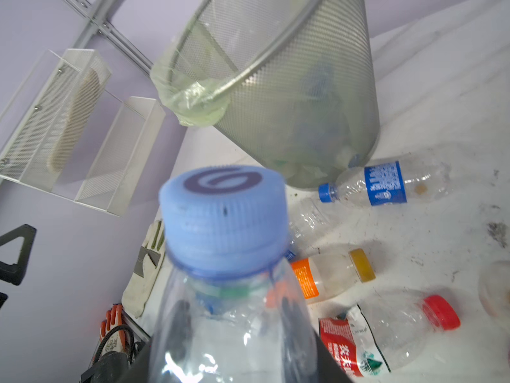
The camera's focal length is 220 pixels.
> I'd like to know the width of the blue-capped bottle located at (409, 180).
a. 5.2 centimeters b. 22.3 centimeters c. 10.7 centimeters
a
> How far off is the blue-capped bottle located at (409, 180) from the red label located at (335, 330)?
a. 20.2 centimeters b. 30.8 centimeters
a
